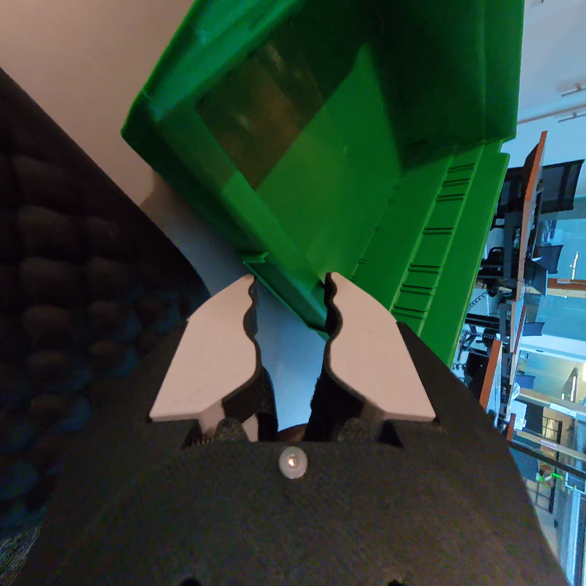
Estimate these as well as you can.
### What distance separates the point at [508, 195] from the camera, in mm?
2100 mm

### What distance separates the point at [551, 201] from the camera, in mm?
2359 mm

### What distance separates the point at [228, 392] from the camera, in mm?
68 mm

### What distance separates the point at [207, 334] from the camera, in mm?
86 mm

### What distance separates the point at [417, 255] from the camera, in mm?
239 mm

